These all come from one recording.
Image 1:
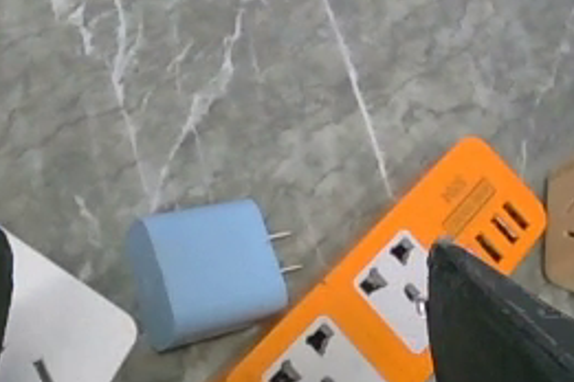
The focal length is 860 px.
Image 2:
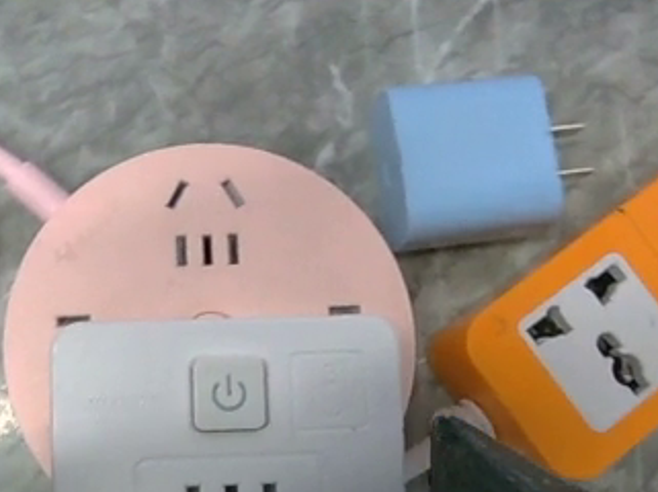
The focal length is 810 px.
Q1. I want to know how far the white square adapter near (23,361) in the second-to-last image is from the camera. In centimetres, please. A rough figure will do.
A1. 18

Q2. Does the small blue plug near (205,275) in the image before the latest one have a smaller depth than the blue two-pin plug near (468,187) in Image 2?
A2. no

